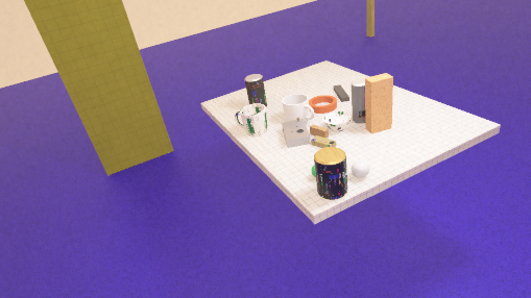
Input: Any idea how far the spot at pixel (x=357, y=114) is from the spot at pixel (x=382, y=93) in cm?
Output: approx. 12.5 cm
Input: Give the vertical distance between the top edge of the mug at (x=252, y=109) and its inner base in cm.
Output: approx. 7.5 cm
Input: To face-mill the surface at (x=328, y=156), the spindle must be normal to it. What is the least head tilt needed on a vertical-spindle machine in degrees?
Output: approx. 1°
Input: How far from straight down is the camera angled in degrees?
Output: approx. 59°
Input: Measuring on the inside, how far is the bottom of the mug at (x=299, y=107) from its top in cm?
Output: approx. 7.2 cm
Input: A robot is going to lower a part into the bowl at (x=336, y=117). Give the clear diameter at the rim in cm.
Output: approx. 8.2 cm
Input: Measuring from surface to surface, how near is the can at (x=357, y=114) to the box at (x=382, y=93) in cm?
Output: approx. 3.2 cm
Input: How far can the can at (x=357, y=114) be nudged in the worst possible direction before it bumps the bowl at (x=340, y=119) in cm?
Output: approx. 1.9 cm
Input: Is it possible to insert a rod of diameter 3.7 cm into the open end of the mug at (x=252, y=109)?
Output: yep
